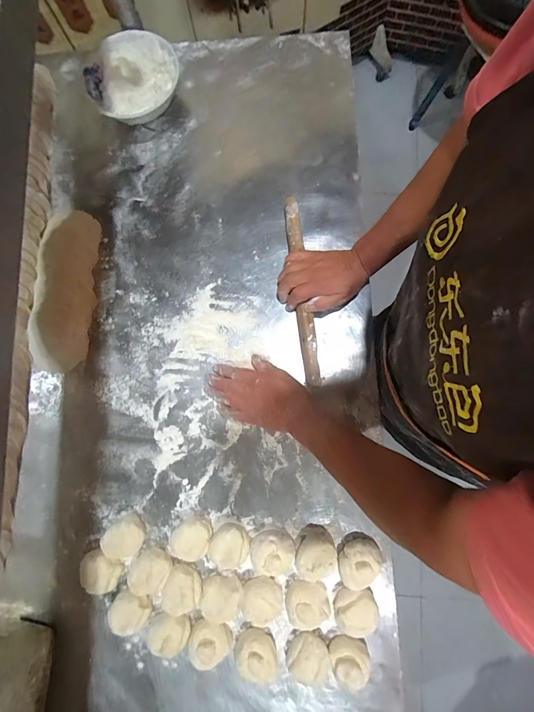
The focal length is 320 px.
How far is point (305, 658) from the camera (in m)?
0.42
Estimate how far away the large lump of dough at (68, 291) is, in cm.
53.5
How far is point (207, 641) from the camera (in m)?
0.43
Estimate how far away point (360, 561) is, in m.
0.45
